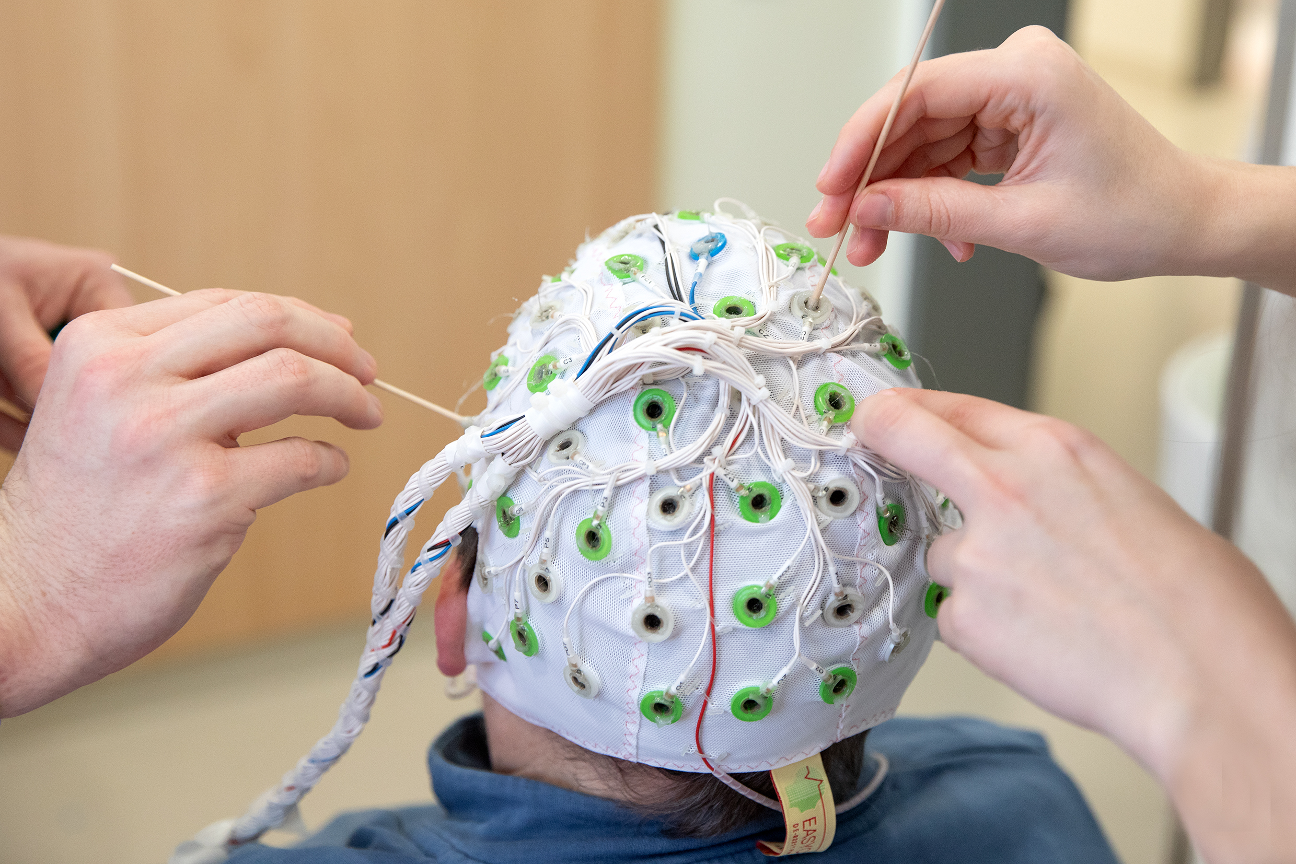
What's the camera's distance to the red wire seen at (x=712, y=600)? 46.8 centimetres.
